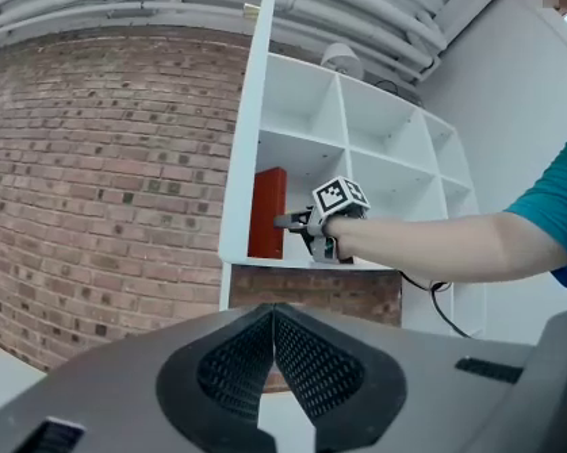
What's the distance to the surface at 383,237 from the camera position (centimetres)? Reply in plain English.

The camera is 33.2 centimetres from the surface at 383,237.

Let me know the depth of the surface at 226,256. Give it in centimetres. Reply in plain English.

Around 10.2 centimetres.

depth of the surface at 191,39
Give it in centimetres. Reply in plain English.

The camera is 82.4 centimetres from the surface at 191,39.

